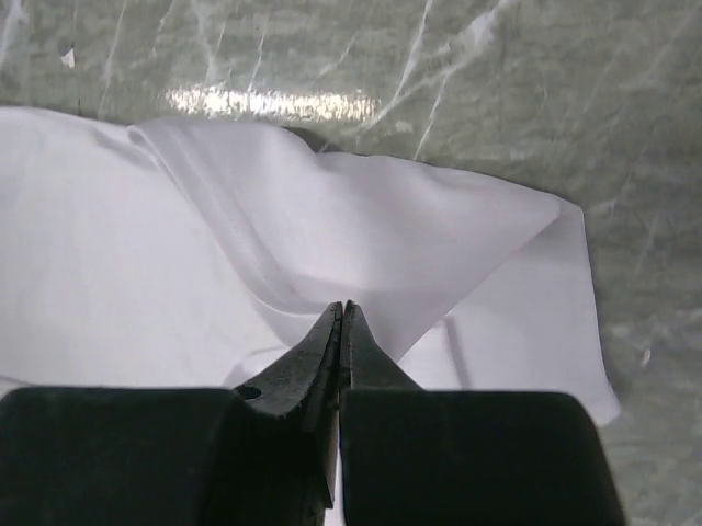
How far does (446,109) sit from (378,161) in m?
0.04

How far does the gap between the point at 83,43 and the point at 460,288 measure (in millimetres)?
256

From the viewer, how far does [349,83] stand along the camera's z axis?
0.22 metres

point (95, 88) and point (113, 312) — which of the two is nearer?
point (95, 88)

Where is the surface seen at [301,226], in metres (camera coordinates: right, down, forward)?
(-0.032, -0.019, 0.234)

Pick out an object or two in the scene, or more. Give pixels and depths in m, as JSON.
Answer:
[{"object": "white cloth", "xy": [144, 275], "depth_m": 0.281}]

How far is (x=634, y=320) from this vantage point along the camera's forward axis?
222mm

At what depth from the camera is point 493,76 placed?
206 mm

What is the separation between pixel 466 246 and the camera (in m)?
0.22

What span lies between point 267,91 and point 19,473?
0.23m

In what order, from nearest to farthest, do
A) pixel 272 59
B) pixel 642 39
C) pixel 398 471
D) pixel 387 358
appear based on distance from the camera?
pixel 398 471 → pixel 387 358 → pixel 642 39 → pixel 272 59

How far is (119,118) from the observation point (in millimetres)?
255

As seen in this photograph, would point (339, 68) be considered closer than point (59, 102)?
Yes

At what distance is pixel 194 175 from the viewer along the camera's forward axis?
235mm

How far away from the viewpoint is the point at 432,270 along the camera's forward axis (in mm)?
224

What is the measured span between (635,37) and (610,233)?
3.51 inches

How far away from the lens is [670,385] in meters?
0.23

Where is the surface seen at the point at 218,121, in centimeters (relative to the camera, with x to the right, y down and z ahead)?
(-7.9, -7.9, 24.2)
